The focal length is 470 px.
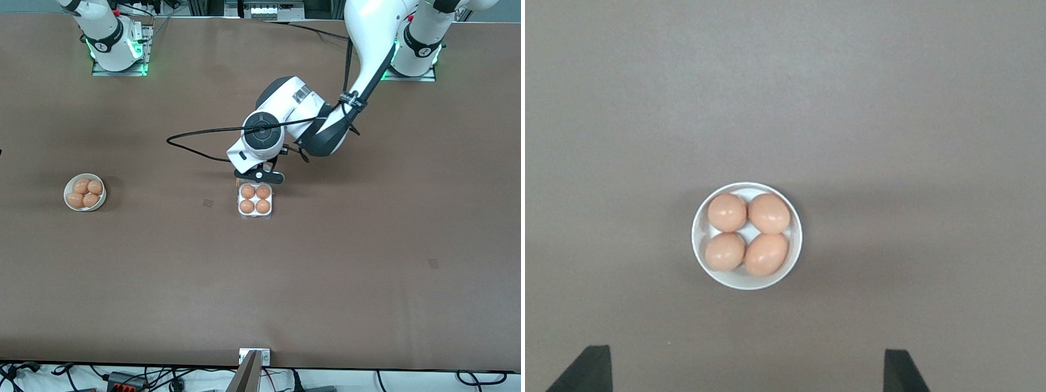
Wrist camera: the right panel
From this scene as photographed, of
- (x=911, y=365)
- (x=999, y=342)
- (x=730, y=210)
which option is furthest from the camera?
(x=999, y=342)

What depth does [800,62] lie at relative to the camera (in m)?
0.514

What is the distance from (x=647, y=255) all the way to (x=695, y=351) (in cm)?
13.2

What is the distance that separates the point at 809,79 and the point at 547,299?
408 mm

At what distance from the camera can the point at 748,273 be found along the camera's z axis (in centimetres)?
52.2

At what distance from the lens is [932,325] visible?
0.562m

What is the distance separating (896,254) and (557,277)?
1.335ft

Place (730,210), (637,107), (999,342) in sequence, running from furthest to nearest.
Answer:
(999,342)
(637,107)
(730,210)

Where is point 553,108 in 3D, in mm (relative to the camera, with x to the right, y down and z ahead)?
(-265, -99, 524)

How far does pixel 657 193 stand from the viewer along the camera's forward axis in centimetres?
53.8

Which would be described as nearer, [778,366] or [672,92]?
[672,92]

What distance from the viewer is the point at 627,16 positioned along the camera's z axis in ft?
1.665

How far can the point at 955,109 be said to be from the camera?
52.2cm

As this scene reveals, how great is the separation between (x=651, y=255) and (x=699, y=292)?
72 millimetres

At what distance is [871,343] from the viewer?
0.566 metres

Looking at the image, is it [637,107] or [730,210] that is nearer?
[730,210]

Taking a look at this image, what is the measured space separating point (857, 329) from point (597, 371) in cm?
46.1

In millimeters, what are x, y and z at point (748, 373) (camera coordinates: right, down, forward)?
(-45, 219, 575)

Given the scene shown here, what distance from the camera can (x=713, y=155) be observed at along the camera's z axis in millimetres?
531

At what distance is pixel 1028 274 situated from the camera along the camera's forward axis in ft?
1.809

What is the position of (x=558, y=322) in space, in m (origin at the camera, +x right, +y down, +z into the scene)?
(-0.277, 0.155, 0.564)

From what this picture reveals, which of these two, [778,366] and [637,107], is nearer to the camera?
[637,107]

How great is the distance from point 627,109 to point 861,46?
272mm
